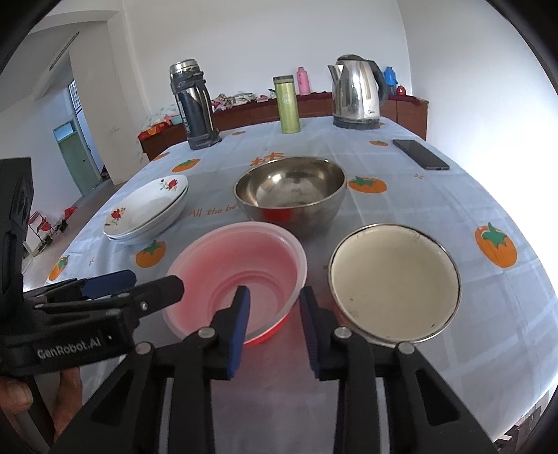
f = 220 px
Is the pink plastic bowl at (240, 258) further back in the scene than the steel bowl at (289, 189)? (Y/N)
N.
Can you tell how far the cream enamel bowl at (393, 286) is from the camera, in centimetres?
16.3 centimetres.
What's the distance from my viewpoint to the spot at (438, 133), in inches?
59.7 inches.
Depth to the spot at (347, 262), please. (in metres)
0.161 metres.
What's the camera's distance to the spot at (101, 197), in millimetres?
3341 millimetres.
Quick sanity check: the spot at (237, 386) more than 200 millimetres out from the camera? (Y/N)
N.
